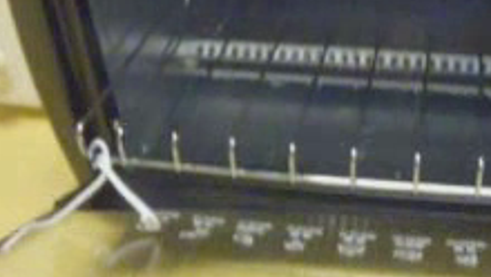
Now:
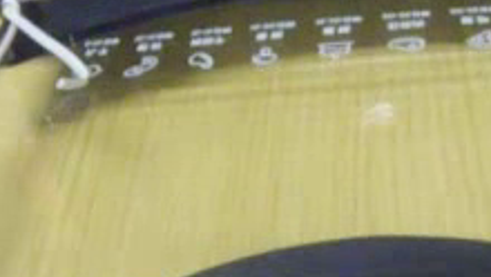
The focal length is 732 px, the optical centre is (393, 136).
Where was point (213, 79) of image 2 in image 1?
[252, 258]
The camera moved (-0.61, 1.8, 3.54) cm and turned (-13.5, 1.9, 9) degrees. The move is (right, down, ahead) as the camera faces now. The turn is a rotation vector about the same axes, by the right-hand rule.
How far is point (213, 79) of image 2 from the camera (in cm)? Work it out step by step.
In image 1: (252, 258)
Lens distortion: too large to triangulate
Depth: about 24.6 cm
